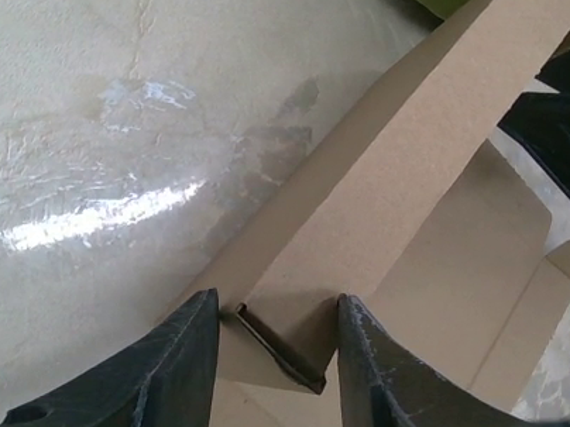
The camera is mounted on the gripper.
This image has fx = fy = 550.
1. From the camera, how far is the spot at (216, 82)? Give it in cm.
28.2cm.
2. Depth reading at the spot at (447, 292)? Give it in cm.
33.0cm.
3. Which is farther out, the spot at (569, 375) or the spot at (304, 291)?
The spot at (569, 375).
4. How much distance separates the camera from the spot at (329, 261)? Give it in cm.
15.5cm.
5. What is the depth value of the spot at (414, 86)? Give it in cm.
18.7cm.
6. Estimate the camera's range to the spot at (37, 186). Give it in cm.
23.8cm.
